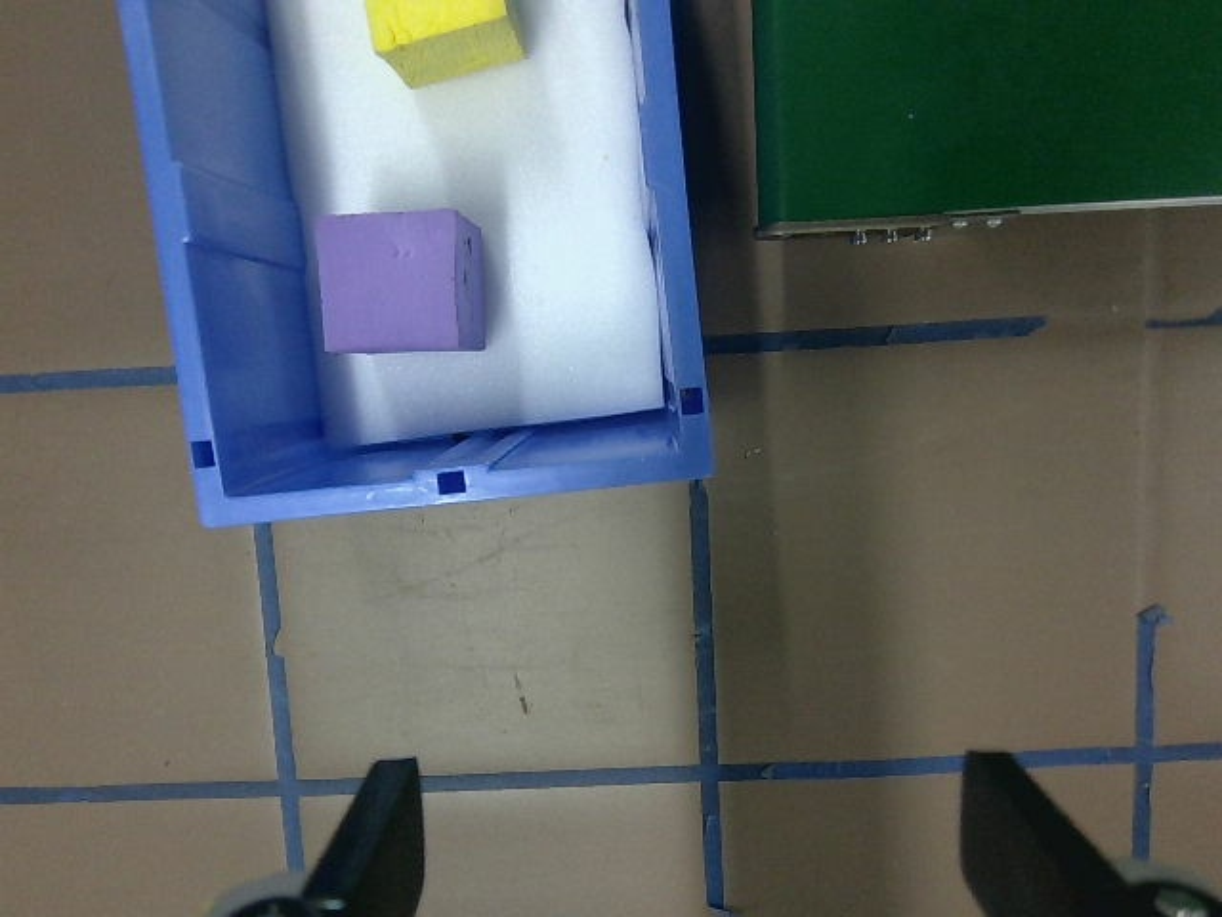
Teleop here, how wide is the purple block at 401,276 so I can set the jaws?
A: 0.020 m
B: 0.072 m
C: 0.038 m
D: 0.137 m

B

